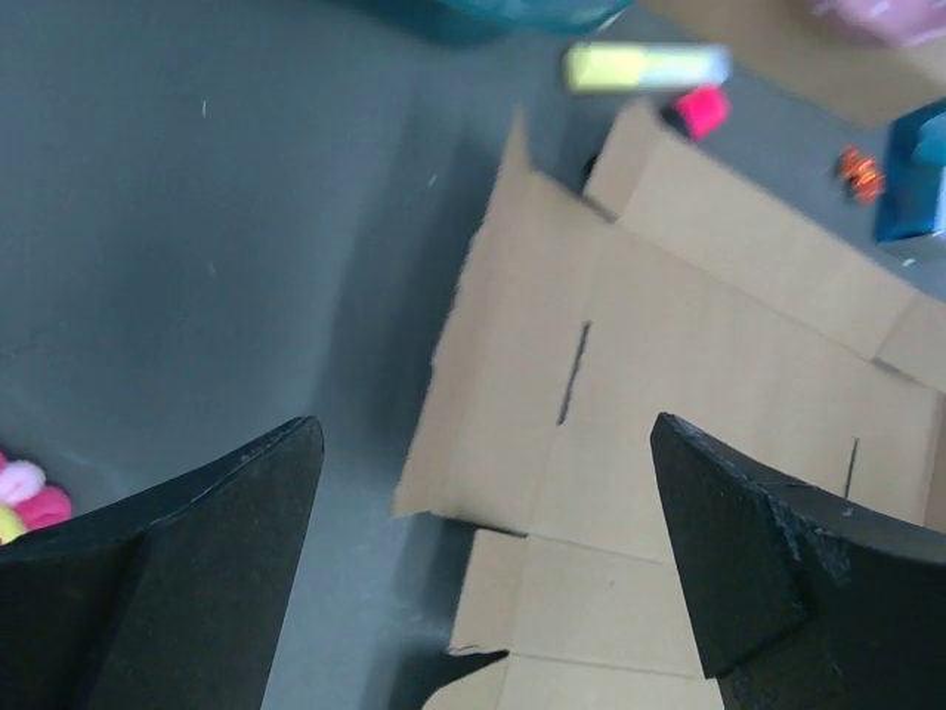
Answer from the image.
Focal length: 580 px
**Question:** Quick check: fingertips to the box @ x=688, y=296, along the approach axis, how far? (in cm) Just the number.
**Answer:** 17.9

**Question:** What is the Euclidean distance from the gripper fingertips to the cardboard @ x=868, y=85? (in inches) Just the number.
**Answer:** 15.8

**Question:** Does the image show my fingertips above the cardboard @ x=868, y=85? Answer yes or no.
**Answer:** no

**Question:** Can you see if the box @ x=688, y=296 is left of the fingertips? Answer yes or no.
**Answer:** no

